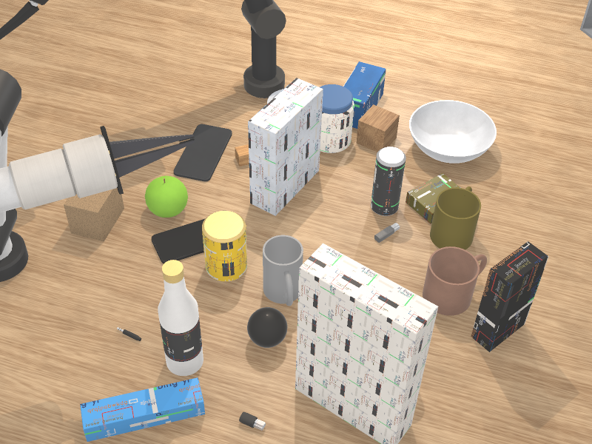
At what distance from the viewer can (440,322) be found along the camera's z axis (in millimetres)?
1445

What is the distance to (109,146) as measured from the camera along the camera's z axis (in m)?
1.22

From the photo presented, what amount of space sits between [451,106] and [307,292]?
0.77 metres

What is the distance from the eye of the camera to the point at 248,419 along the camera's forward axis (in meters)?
1.29

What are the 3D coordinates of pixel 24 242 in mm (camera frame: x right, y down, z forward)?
(-481, 36, 1509)

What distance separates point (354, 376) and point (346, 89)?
26.57 inches

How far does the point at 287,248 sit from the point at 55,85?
74.0 centimetres

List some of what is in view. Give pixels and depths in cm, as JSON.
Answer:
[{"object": "cube", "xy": [242, 155], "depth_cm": 168.1}]

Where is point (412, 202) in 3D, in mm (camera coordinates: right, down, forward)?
(221, -37, 1618)

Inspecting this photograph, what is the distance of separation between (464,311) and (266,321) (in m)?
0.35

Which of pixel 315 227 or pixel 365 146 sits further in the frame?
pixel 365 146

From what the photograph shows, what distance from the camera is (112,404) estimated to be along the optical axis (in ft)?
4.20

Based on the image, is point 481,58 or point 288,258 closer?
point 288,258

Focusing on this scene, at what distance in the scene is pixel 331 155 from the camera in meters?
1.73

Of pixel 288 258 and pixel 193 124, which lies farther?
pixel 193 124

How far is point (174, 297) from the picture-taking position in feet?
4.07

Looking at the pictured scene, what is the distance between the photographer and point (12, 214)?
1465 millimetres

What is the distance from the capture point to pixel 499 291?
1.30 metres
